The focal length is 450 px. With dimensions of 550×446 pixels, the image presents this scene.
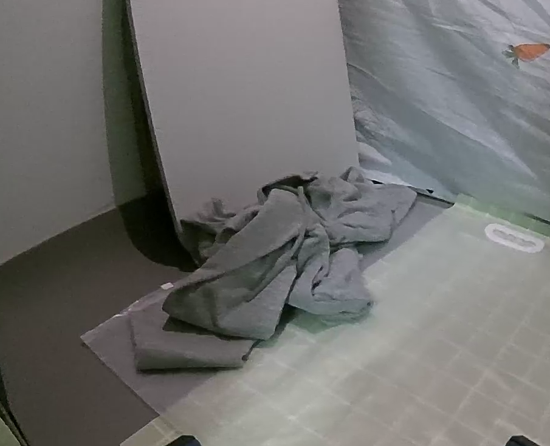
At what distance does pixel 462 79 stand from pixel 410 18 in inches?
5.13

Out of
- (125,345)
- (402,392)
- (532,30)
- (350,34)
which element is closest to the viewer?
(402,392)

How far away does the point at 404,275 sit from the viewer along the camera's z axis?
0.556 metres

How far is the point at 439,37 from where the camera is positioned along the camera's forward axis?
2.073 ft

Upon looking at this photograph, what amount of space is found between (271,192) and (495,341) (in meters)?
0.301

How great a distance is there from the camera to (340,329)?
18.63 inches

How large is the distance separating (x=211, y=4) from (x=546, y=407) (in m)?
0.623

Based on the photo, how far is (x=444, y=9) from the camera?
610 mm

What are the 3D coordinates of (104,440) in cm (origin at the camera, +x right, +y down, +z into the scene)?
(-16.3, 18.6, 35.9)

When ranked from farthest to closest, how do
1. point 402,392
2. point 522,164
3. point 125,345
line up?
1. point 522,164
2. point 125,345
3. point 402,392

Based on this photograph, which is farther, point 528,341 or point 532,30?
point 532,30

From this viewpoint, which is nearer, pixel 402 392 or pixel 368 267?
pixel 402 392

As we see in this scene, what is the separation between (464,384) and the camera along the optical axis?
0.386m

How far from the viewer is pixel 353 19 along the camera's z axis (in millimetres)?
716

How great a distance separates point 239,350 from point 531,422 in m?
0.292

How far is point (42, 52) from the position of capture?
0.476 metres

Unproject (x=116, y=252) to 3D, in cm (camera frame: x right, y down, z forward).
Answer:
(-21.8, 3.2, 60.3)

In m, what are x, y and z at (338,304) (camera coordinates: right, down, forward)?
(0.067, 0.087, 0.472)

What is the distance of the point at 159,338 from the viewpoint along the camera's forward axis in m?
0.463

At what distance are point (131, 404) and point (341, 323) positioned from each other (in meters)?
0.237

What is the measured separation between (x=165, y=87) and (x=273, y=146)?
19.2cm

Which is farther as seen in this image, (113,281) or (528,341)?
(113,281)

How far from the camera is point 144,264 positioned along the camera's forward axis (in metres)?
0.598
